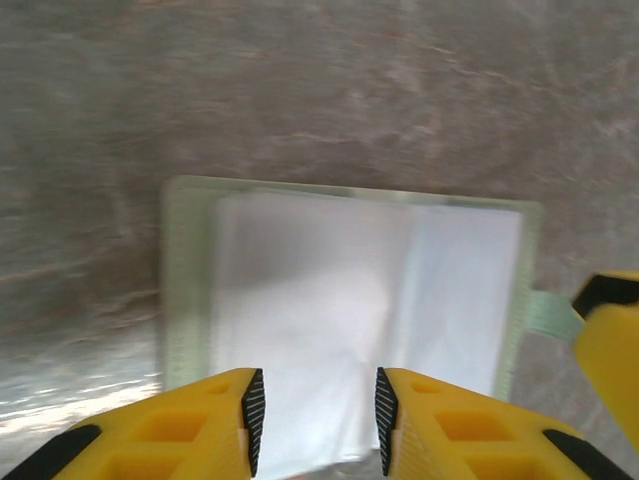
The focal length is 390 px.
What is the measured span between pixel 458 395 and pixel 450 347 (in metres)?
0.10

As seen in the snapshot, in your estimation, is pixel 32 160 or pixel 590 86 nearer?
pixel 32 160

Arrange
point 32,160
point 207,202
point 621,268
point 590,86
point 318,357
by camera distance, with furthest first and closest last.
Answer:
1. point 621,268
2. point 590,86
3. point 318,357
4. point 207,202
5. point 32,160

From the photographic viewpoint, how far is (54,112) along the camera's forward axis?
0.300 feet

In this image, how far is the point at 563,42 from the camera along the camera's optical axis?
16.8 cm

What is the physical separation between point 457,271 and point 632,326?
2.94 inches

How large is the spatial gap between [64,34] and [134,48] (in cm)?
1.5

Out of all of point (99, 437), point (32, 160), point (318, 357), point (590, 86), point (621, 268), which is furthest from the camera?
point (621, 268)

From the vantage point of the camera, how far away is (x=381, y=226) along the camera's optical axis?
0.14 m

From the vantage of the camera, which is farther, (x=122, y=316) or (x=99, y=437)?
(x=122, y=316)

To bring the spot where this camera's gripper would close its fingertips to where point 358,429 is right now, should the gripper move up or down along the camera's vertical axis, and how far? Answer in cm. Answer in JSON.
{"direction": "down", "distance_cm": 3.7}

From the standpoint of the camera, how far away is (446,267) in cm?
15.6

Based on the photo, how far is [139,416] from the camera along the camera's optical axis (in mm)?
67

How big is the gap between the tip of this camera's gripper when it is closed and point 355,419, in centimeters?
6.4

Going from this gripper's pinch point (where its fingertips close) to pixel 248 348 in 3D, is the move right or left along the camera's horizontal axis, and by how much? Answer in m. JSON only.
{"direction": "left", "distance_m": 0.022}

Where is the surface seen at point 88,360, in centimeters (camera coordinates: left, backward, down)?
(6.1, -10.5, 3.2)

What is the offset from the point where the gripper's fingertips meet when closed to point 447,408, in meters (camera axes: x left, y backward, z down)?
(-0.023, 0.024, -0.005)

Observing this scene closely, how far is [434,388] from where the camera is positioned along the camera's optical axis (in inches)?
3.09

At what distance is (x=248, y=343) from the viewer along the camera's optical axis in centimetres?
12.1

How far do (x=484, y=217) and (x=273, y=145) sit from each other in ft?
0.32

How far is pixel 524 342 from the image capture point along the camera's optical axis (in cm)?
19.9

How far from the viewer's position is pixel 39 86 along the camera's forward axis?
89mm

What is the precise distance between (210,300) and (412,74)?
101 mm

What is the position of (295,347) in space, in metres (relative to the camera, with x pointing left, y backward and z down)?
(0.006, -0.128, 0.035)

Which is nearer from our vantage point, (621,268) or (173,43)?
(173,43)

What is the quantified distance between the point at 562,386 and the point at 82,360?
24.5cm

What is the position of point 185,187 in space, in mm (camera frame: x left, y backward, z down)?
(36, -108, -15)
